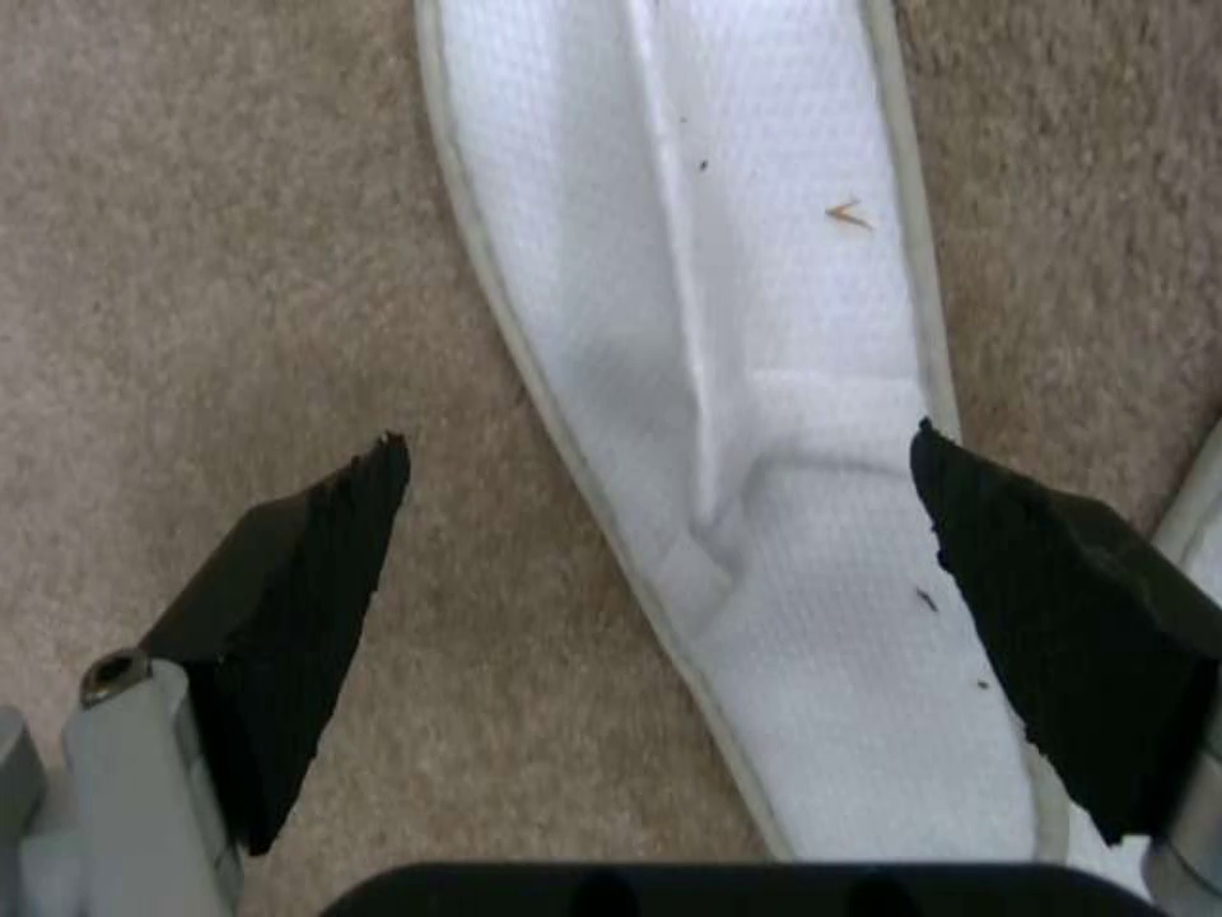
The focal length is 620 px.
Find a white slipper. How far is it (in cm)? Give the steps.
Location: (764, 381)
Endpoints: (563, 458), (952, 387)
Apparent span = √((952 - 563)² + (458 - 387)²) = 395 px
True span ≈ 10.6 cm
Distance = focal length · true span / apparent span = 620 · 10.6 / 395 = 16.6 cm
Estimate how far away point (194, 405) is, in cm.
21.9
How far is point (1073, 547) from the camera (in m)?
0.085
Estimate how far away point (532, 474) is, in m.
0.198
